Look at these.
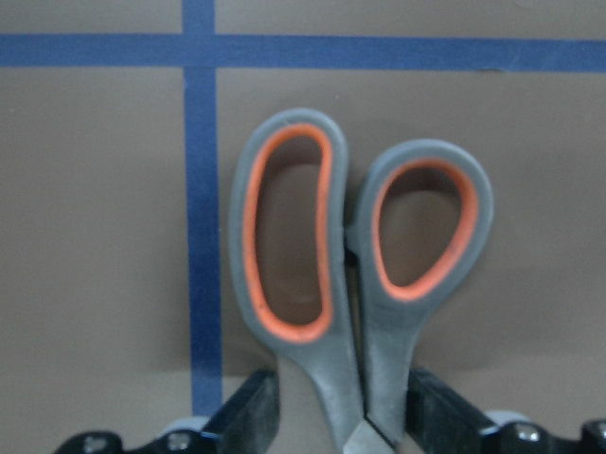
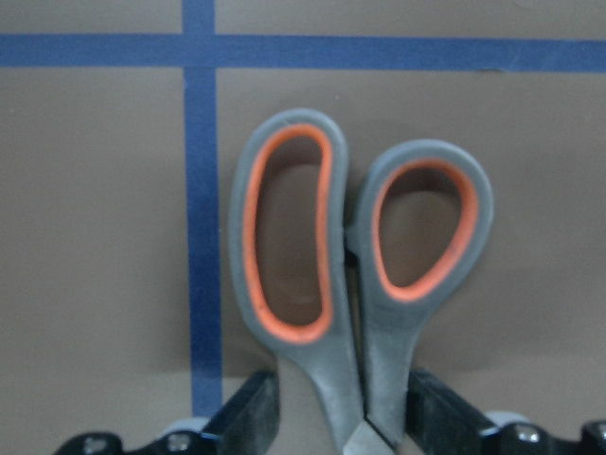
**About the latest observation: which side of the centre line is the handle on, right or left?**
right

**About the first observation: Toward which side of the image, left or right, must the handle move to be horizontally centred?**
left

